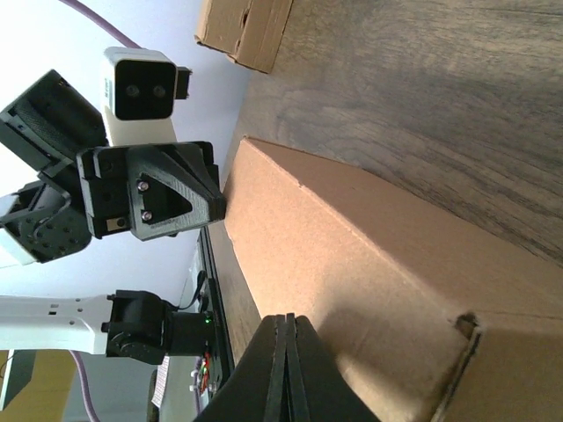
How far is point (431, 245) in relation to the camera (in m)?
0.10

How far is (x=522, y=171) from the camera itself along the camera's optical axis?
142 mm

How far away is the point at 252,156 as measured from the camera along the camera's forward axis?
182 millimetres

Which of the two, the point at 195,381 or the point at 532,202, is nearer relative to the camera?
the point at 532,202

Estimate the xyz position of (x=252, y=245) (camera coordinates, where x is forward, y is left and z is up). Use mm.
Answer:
(153, 12, -15)

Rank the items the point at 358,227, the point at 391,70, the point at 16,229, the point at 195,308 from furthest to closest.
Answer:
the point at 195,308 > the point at 16,229 > the point at 391,70 > the point at 358,227

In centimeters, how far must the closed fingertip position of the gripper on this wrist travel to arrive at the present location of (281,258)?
3.5

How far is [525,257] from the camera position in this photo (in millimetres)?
125

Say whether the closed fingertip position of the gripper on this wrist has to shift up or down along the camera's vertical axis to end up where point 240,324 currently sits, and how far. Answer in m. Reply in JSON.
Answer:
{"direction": "down", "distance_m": 0.109}

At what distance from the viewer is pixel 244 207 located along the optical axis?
0.574ft

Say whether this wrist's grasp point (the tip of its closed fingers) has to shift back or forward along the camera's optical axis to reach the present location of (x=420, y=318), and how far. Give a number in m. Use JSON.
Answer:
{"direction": "back", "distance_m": 0.028}

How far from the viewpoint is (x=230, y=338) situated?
1.499ft

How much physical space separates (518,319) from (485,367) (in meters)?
0.01

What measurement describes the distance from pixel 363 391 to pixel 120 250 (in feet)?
2.59

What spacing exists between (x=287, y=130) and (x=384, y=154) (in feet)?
0.60

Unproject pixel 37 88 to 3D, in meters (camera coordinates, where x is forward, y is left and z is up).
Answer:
(0.257, 0.183, 0.093)

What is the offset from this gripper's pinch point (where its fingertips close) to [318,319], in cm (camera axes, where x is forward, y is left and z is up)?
(0.1, -0.9, 0.4)

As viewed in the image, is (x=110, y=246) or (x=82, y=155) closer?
(x=82, y=155)

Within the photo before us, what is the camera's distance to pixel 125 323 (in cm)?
44.7

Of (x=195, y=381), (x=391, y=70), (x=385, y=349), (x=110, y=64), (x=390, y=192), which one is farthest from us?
(x=195, y=381)

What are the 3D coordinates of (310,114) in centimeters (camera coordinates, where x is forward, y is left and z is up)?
(34.4, -3.0, 9.6)

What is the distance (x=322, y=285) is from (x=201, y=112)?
2.082ft

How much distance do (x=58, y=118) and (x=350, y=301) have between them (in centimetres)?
28.3

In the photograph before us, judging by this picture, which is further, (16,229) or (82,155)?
(16,229)

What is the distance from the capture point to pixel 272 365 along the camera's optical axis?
68 mm

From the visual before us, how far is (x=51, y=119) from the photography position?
267mm

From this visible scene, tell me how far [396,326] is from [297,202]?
6.2cm
